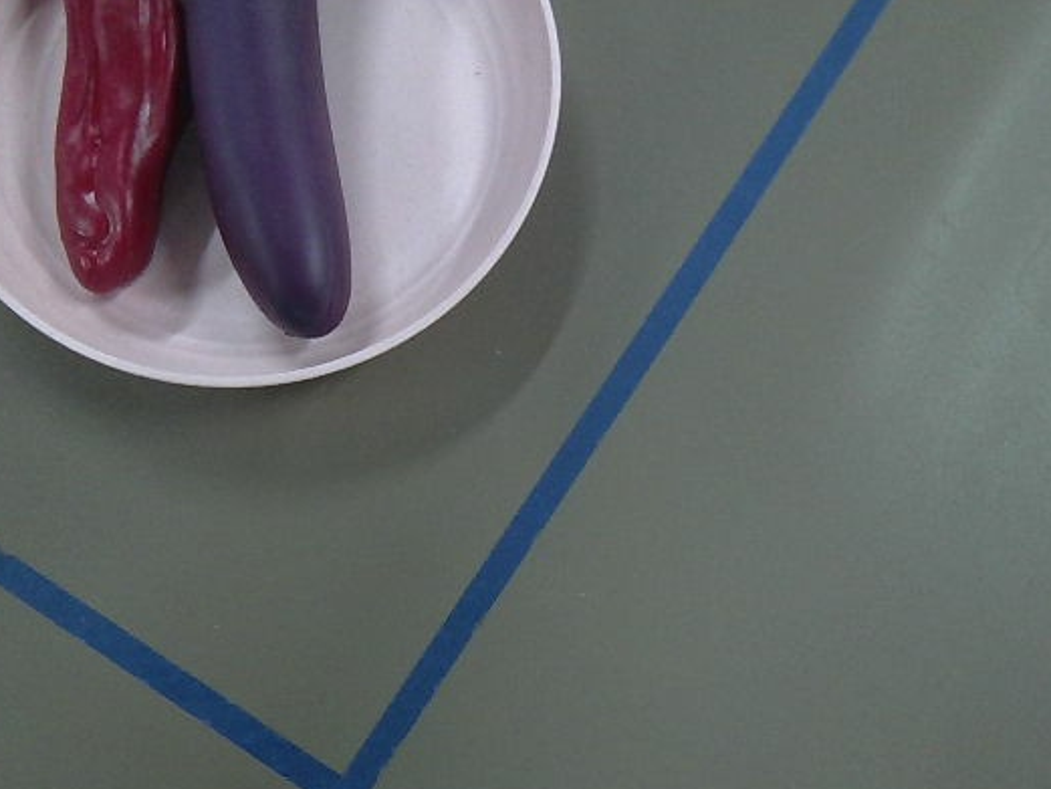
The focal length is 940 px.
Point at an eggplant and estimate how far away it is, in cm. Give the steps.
Pixel: (263, 122)
Opposite edges: (207, 173), (335, 154)
Apparent span = √((335 - 207)² + (173 - 154)²) = 129 px
True span ≈ 3.7 cm
Distance from the camera = focal length × true span / apparent span = 940 × 3.7 / 129 = 27.0 cm
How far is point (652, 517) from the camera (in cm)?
30.3
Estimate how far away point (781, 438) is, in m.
0.307
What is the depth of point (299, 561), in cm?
29.7
